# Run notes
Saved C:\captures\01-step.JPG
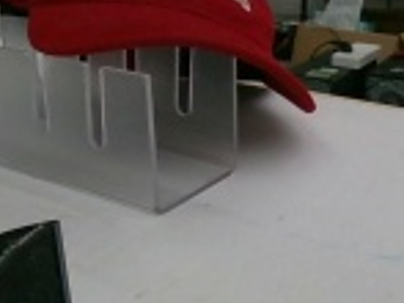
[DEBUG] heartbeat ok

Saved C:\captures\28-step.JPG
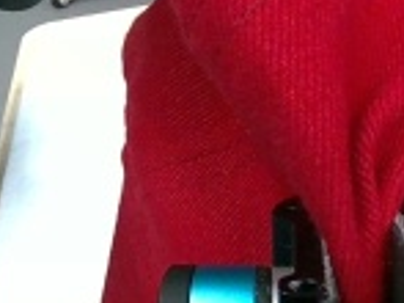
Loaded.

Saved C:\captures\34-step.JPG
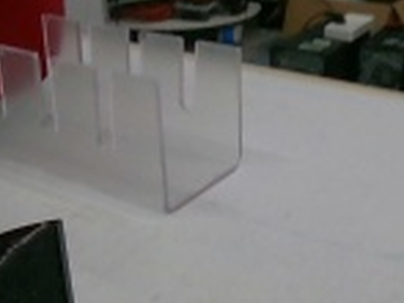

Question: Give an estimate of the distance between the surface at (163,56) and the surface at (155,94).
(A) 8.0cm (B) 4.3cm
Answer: (A)

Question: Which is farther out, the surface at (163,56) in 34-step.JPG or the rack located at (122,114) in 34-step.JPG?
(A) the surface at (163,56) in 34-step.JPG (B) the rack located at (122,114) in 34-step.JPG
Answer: (A)

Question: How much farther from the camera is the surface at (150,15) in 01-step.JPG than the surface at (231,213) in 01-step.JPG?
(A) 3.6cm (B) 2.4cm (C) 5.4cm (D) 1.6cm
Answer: (C)

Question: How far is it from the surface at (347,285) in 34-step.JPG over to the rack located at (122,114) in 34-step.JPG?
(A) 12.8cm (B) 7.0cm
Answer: (A)

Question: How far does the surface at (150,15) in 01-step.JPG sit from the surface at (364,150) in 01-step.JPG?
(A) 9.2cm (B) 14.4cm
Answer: (B)

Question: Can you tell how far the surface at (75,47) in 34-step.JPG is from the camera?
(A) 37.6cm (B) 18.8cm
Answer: (A)

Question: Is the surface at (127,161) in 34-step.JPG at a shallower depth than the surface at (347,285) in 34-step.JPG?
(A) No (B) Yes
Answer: (A)

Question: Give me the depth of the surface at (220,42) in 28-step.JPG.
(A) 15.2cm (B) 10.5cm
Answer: (B)

